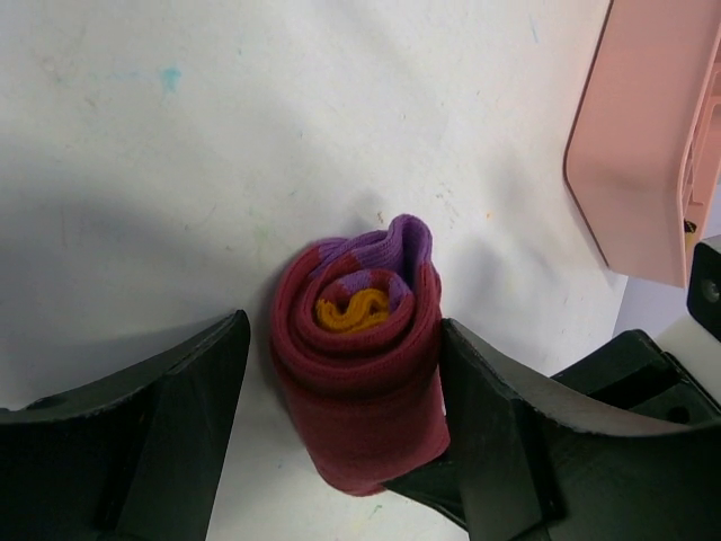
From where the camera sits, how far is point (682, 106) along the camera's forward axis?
307mm

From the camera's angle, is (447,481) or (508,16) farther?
(508,16)

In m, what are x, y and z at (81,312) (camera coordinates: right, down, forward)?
(-0.074, 0.010, 0.116)

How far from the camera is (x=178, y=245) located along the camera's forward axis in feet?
0.435

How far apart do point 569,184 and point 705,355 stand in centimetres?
22.5

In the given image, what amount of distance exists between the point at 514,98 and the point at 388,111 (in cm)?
12.6

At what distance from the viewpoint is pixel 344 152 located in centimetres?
17.6

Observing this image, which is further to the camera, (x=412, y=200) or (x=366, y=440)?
(x=412, y=200)

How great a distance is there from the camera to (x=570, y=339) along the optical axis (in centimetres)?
47.9

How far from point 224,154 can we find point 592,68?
14.18 inches

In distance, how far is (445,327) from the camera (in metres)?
0.137

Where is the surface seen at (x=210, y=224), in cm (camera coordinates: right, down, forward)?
(-4.7, -1.5, 13.9)

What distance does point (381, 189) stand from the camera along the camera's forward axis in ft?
0.646

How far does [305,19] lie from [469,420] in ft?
0.453

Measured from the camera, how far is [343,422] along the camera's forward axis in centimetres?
14.3

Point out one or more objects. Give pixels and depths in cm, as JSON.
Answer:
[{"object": "socks", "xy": [355, 372], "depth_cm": 13.6}]

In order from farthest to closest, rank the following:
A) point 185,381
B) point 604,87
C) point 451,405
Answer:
1. point 604,87
2. point 451,405
3. point 185,381

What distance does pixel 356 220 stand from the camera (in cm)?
18.9
